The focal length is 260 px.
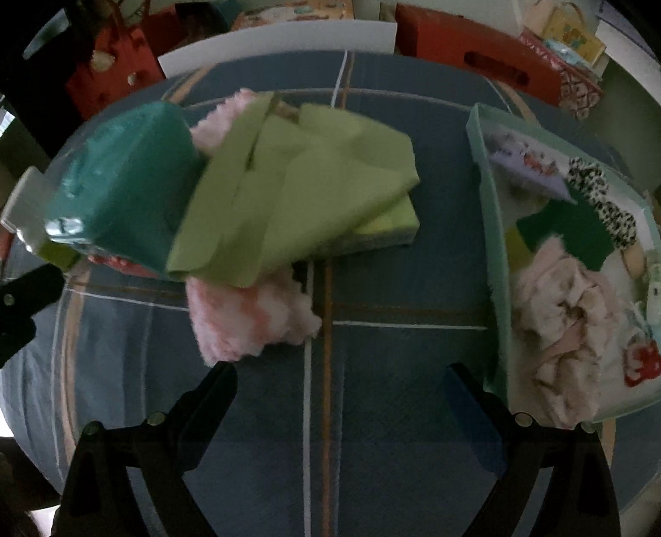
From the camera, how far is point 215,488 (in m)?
0.09

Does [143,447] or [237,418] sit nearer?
[143,447]

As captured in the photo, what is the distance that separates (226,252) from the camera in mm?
96

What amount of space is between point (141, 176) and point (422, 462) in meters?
0.18

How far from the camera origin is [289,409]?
11.3 cm

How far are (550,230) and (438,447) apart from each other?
13.8cm

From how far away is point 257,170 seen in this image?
0.12 metres

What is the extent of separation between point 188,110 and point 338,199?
239mm

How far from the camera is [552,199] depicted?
12.1 centimetres

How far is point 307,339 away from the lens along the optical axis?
126mm

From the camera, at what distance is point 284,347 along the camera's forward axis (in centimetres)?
12.5

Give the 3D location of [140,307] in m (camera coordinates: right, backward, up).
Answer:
(-0.124, -0.136, -0.023)

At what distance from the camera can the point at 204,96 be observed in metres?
0.23

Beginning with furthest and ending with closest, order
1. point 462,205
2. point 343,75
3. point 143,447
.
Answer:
point 343,75 > point 462,205 > point 143,447

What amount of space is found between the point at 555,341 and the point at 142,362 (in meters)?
0.23

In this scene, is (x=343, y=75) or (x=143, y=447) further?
(x=343, y=75)

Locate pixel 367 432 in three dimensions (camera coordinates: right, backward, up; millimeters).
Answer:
(17, -107, -78)

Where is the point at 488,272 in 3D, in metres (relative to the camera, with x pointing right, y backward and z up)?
(0.093, -0.135, -0.001)

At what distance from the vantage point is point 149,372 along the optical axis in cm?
12.0

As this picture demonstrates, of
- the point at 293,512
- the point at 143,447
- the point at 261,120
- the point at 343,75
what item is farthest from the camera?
the point at 343,75

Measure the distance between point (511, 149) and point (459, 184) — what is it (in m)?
0.05

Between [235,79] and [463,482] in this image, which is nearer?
[463,482]

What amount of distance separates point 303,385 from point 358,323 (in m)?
0.04
